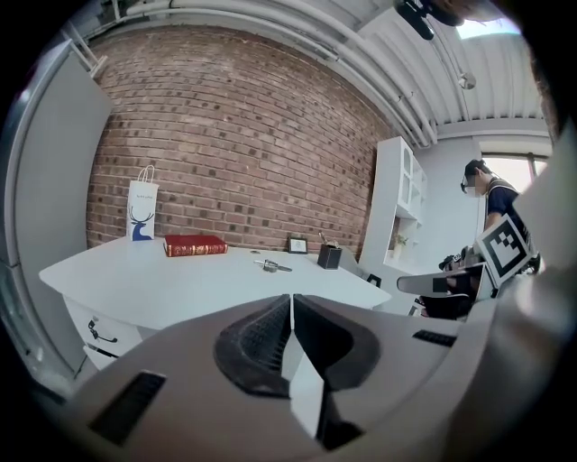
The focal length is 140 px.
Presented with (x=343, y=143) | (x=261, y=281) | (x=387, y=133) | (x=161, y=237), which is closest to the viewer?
(x=261, y=281)

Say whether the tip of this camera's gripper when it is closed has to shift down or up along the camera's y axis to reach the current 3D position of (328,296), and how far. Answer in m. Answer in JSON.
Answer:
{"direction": "down", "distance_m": 0.172}

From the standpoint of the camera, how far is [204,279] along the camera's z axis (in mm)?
366

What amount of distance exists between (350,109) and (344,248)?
1.309 meters

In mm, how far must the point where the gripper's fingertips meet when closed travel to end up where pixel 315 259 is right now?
771

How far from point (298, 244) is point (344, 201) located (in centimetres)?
54.7

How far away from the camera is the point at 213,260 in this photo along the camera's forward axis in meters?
0.511

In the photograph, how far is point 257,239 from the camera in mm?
833

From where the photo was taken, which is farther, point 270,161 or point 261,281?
point 270,161

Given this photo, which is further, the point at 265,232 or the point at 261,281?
the point at 265,232

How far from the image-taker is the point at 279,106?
2.402 ft

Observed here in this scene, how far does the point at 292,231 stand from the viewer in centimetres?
92.2

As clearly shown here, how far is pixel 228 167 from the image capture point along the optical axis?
2.282ft

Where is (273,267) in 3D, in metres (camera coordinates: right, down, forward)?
(-0.061, 0.154, 0.538)

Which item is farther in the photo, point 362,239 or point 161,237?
point 362,239

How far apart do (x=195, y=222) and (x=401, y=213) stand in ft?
5.778

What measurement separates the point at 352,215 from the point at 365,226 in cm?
24.9

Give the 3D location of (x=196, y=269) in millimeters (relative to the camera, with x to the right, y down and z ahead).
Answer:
(-317, 138, 410)

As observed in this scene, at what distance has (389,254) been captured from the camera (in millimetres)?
1319

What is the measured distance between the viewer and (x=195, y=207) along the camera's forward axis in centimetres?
66.0

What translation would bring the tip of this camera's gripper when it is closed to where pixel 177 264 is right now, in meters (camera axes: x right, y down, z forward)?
(-0.398, 0.070, 0.281)

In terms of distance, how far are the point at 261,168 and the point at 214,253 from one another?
1.798ft

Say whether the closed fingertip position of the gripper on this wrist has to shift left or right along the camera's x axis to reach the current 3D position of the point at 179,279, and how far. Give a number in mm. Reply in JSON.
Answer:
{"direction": "left", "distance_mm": 327}

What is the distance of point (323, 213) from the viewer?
1.002m

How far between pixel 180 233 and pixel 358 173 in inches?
55.64

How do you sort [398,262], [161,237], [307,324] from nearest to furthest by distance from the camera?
1. [307,324]
2. [161,237]
3. [398,262]

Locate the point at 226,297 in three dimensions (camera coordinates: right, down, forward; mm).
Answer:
(-163, 178, 319)
